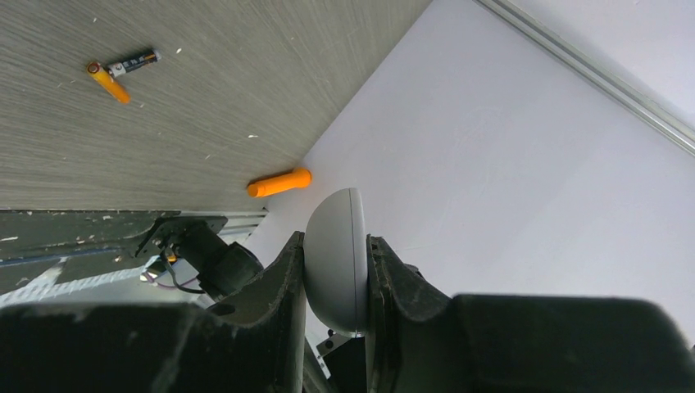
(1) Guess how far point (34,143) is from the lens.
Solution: 269 mm
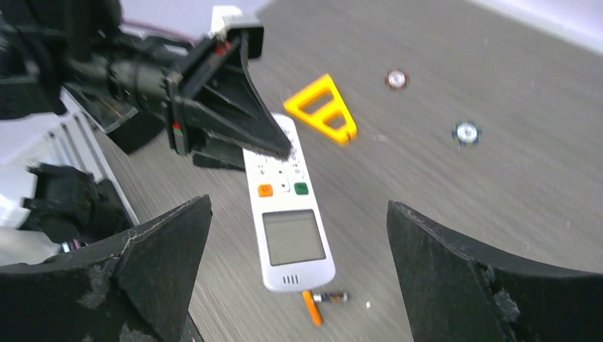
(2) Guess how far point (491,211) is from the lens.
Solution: 393 mm
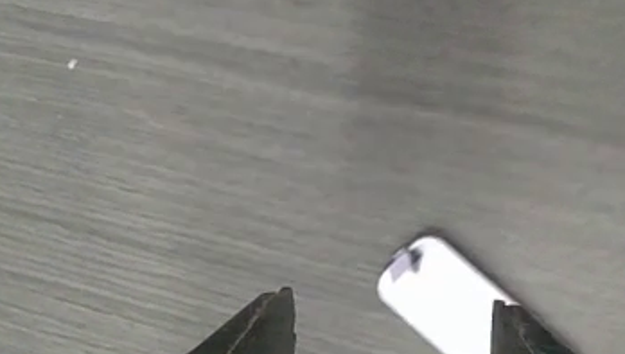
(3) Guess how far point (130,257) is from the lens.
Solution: 262 mm
